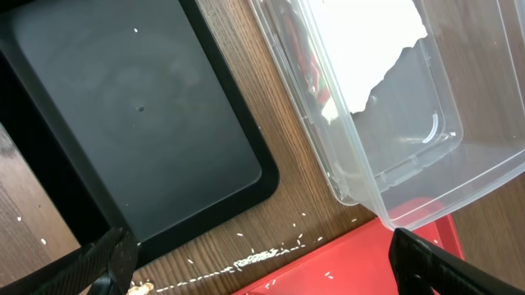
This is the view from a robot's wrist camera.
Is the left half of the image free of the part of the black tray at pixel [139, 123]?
no
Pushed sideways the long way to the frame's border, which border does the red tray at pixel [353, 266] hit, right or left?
left
